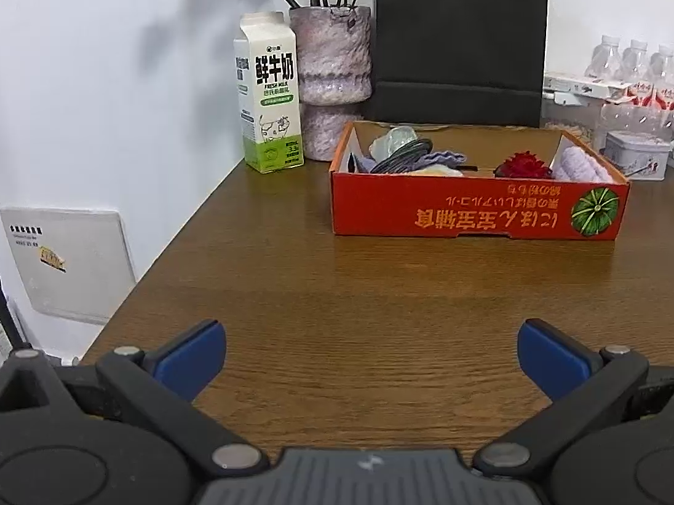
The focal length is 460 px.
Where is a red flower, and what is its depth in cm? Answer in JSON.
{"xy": [523, 166], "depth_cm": 50.9}
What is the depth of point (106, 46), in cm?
74.7
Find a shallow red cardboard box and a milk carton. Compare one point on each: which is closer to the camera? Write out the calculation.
Shallow red cardboard box: at (476, 215), depth ≈ 46.8 cm
Milk carton: at (269, 93), depth ≈ 62.3 cm
Depths: 46.8 < 62.3
Answer: shallow red cardboard box
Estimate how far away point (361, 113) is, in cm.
69.5
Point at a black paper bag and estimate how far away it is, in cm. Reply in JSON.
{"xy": [461, 34], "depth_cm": 62.5}
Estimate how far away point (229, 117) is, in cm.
80.3
